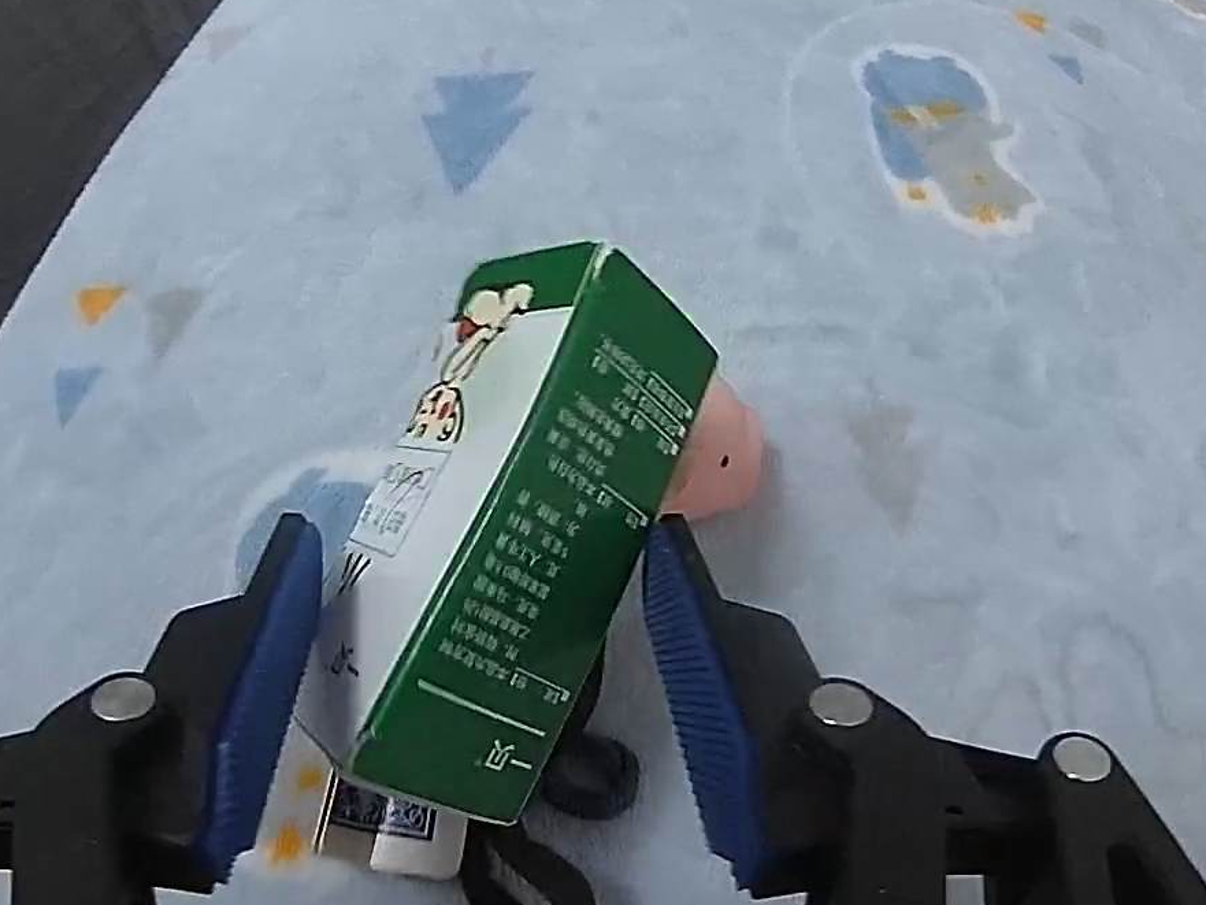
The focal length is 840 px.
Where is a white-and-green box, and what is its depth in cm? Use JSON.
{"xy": [493, 548], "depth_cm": 10.0}
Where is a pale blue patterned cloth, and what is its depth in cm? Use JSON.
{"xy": [1132, 319], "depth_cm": 17.7}
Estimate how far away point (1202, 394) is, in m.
0.161
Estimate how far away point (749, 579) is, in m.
0.156
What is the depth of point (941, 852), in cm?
5.3
